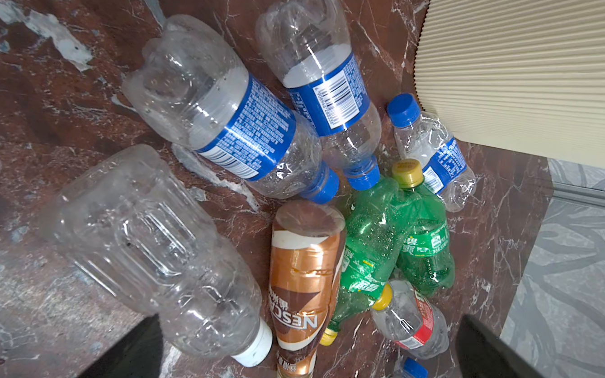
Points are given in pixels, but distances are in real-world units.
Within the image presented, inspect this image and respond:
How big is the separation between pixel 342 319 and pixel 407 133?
7.44 inches

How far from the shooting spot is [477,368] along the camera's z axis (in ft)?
0.28

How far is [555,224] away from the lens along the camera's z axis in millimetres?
793

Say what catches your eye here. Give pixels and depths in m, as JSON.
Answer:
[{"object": "white-capped bottle", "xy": [158, 253], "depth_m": 0.156}, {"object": "brown bottle", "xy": [300, 290], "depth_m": 0.233}]

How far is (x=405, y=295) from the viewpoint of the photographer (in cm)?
34.7

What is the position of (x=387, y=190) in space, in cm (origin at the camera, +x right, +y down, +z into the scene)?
(7.8, 0.0, 27.6)

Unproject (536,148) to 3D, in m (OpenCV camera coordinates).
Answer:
(0.250, -0.041, 0.317)

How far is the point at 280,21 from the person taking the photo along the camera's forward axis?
0.19 m

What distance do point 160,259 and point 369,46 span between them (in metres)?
0.26

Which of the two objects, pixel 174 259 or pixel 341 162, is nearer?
pixel 174 259

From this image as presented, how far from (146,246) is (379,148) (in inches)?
10.01

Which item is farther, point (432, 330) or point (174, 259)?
point (432, 330)

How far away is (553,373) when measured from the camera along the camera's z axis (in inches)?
26.65

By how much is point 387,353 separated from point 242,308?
311 mm

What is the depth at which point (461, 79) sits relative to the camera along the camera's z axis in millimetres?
300

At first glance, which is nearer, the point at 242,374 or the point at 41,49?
the point at 41,49

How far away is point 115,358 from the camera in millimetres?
80

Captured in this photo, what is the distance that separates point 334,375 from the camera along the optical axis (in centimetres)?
36.7
